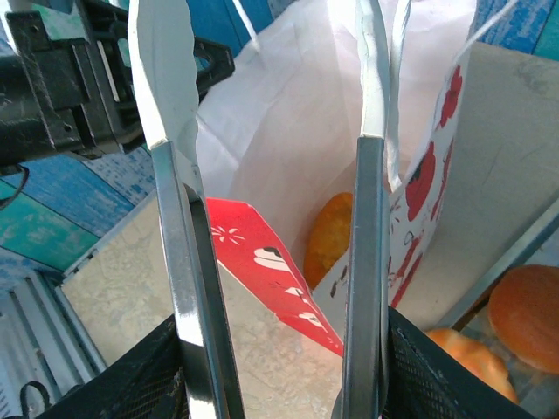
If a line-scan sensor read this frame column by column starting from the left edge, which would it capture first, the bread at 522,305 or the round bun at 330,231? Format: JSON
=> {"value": "the round bun"}
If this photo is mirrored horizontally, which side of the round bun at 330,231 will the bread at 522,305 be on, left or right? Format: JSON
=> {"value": "left"}
